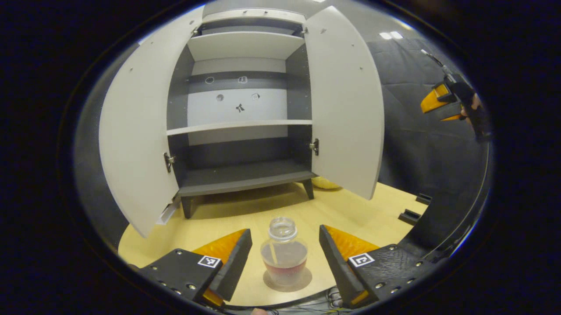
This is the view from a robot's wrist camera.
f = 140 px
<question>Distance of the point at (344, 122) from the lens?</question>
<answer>32.4 centimeters</answer>
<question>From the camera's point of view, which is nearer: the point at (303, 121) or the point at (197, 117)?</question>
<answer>the point at (303, 121)</answer>
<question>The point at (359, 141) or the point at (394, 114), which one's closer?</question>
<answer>the point at (359, 141)</answer>
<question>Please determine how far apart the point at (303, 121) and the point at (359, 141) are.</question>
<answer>21.0 centimeters</answer>
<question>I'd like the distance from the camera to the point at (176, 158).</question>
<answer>38.1 centimeters</answer>
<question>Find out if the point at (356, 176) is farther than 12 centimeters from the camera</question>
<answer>yep</answer>
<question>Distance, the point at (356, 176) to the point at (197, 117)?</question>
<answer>67.8 centimeters</answer>
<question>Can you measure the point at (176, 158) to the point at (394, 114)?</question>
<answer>147.3 centimeters</answer>
